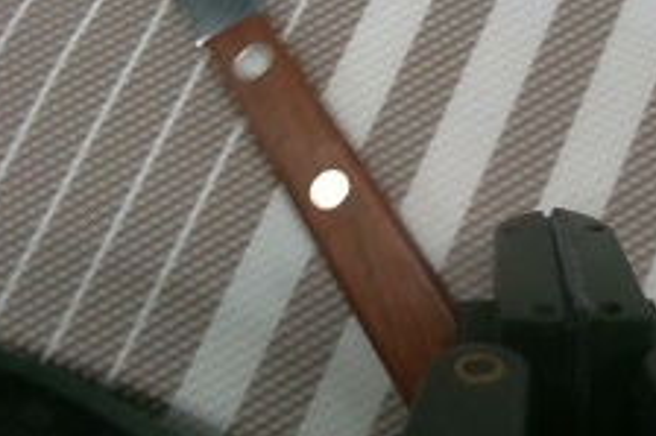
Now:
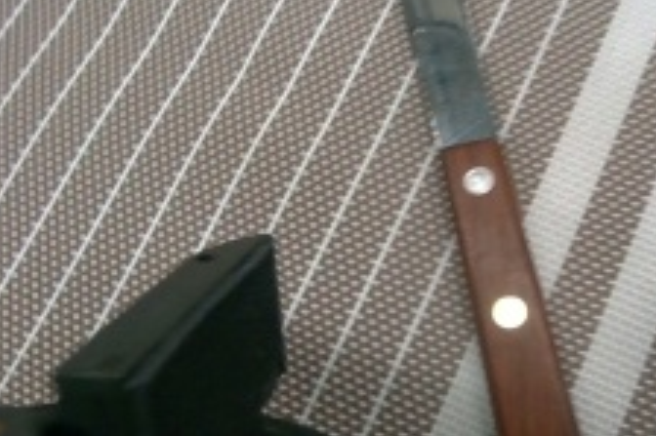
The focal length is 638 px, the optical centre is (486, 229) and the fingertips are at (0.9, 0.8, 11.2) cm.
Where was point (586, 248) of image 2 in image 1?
[408, 120]
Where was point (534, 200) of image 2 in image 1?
[336, 75]
